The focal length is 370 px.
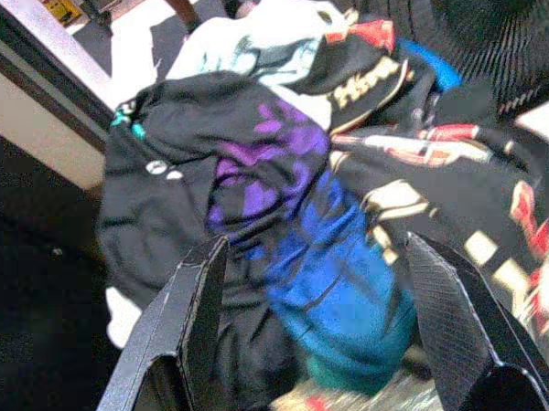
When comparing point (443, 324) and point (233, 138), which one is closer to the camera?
point (443, 324)

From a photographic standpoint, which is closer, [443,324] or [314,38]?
[443,324]

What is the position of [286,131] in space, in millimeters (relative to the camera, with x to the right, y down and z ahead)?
(9, -52, 265)

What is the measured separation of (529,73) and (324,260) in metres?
0.423

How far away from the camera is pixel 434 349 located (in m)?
0.093

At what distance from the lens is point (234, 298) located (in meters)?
0.239

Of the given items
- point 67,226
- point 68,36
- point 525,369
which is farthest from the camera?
point 68,36

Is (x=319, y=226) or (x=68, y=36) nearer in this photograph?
(x=319, y=226)

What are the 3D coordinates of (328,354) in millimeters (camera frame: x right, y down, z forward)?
(29, 79, 199)

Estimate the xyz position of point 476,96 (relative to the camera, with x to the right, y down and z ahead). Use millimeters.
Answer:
(133, -72, 248)

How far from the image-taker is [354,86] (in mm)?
289

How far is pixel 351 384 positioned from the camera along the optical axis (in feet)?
0.685

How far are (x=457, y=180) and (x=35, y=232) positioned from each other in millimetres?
348

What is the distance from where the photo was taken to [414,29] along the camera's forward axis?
39.6 centimetres

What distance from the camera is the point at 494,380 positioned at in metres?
0.068

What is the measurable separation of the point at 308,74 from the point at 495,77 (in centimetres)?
29.3

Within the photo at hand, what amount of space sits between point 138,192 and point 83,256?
14.2 cm

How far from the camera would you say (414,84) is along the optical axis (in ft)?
0.942

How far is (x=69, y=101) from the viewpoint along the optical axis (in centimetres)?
100.9

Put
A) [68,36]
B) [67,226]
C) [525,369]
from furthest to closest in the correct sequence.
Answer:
[68,36] → [67,226] → [525,369]

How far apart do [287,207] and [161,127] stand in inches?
5.08

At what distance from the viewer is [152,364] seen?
6.6 cm

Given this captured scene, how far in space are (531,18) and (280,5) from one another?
29.2cm
